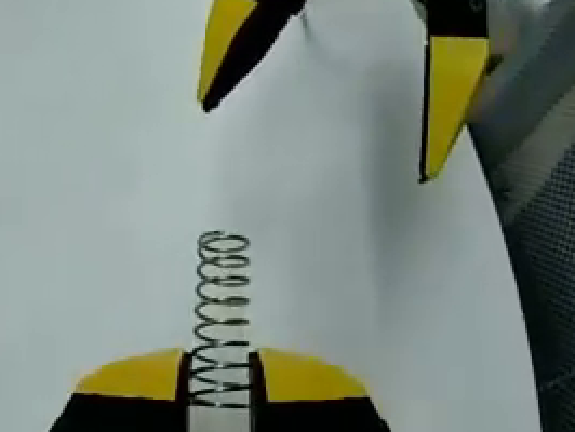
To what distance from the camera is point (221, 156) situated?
0.820ft

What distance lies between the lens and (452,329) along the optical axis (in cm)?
20.6

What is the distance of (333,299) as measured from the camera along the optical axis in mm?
211

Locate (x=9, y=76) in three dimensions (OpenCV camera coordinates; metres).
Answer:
(-0.198, -0.095, 0.272)

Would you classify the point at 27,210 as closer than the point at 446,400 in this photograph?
No

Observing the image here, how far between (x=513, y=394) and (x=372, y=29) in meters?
0.28

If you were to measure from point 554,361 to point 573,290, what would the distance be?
1.61 inches

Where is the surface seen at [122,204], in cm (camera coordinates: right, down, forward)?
(-8.5, -0.5, 22.7)

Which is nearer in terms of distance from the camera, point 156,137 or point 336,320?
point 336,320

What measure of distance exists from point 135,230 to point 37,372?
0.282 ft

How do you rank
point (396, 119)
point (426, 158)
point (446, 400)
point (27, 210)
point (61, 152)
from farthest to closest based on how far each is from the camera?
point (396, 119), point (61, 152), point (27, 210), point (446, 400), point (426, 158)

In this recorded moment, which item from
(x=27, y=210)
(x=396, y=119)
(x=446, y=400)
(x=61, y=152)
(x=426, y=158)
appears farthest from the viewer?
(x=396, y=119)

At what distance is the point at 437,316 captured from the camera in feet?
0.69

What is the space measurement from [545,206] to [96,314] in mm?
254

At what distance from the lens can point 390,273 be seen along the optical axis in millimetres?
220

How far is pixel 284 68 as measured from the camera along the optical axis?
0.30m

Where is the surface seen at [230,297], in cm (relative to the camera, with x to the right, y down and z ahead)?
(-2.5, 3.7, 20.6)

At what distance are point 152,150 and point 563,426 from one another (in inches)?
11.11

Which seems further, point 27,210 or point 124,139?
point 124,139

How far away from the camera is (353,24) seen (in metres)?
0.33

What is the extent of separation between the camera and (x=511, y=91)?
0.26m

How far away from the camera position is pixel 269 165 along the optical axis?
0.25 meters

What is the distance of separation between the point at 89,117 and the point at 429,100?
8.12 inches
